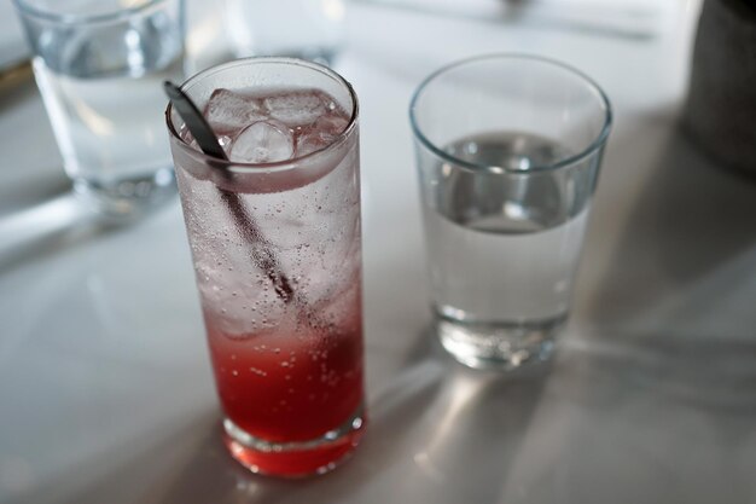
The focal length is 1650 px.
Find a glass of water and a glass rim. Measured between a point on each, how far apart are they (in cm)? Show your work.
Glass of water: at (506, 200), depth ~ 71.5 cm
Glass rim: at (506, 169), depth ~ 65.4 cm
Offset across the image ~ 1.1 cm
Depth offset = 71.5 - 65.4 = 6.1 cm
Total distance = sqrt(offset across the image**2 + depth offset**2) = sqrt(1.1**2 + 6.1**2) = 6.2 cm
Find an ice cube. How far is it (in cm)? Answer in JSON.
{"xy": [262, 143], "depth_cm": 60.6}
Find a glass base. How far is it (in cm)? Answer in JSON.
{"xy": [296, 450], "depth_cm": 67.3}
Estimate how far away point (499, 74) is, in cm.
74.1
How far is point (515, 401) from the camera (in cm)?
70.5
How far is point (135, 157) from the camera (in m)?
0.804
